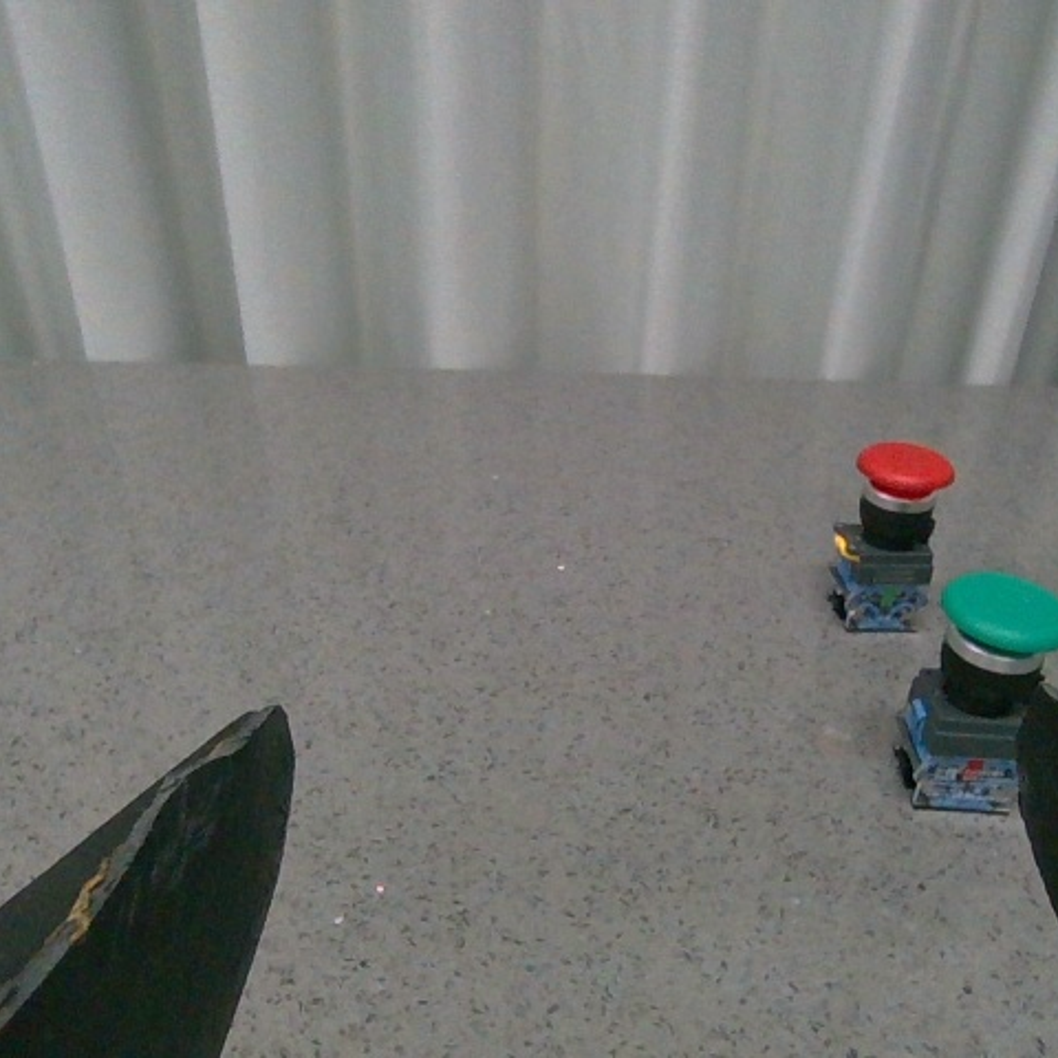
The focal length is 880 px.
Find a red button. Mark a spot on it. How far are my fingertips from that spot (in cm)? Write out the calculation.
Where the fingertips would meet: at (636, 727), depth ~ 10.2 cm
Red button: at (904, 472), depth ~ 34.0 cm
Ahead = object depth - fingertip depth = 34.0 - 10.2 = 23.8 cm
Right of the fingertips ~ 12.5 cm
Down from the fingertips ~ -4.8 cm
Distance = sqrt(ahead**2 + right**2 + down**2) = sqrt(23.8**2 + 12.5**2 + (-4.8)**2) = 27.3 cm
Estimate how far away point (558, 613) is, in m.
0.38
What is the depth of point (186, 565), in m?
0.41
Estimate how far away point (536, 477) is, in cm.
50.3
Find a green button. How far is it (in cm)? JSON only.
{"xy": [1003, 611], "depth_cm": 25.5}
